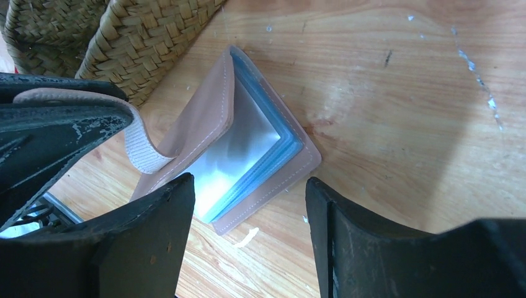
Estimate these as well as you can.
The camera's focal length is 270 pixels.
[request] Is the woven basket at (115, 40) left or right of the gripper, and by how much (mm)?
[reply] 70 left
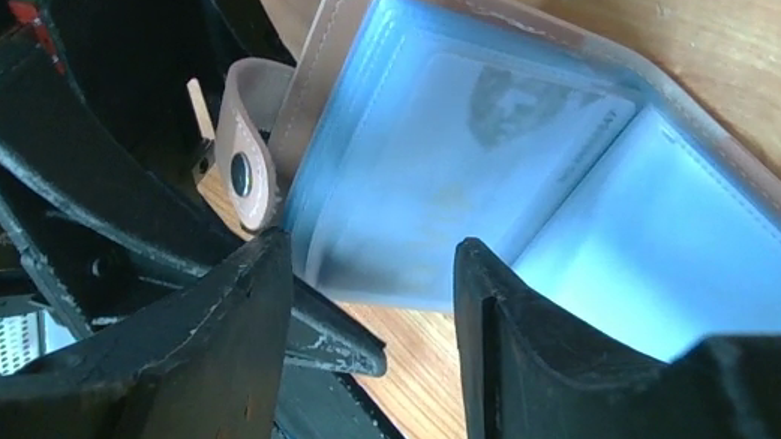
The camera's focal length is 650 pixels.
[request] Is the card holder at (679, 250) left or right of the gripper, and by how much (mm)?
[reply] 73 right
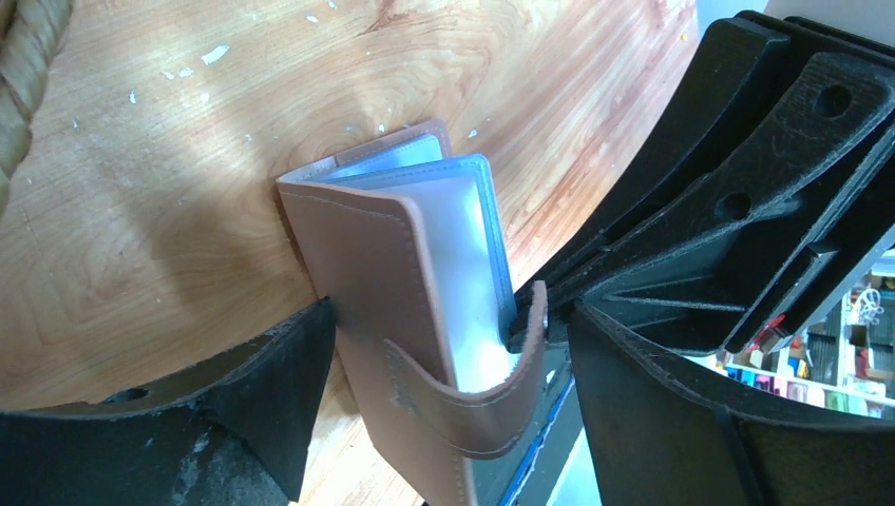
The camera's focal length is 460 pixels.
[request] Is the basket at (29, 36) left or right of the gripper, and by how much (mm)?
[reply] 94 left
